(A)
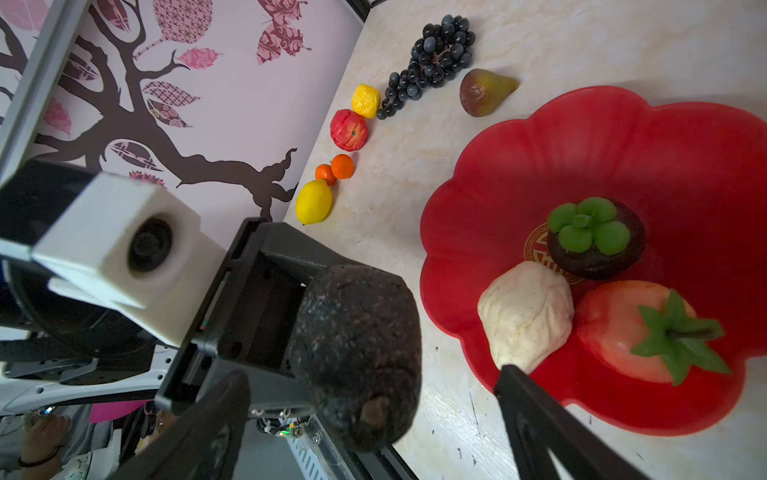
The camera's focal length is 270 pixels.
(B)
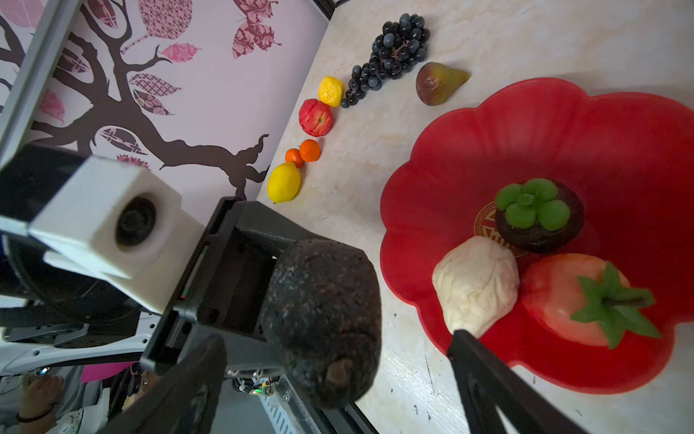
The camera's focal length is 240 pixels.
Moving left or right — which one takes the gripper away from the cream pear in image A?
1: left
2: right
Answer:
1
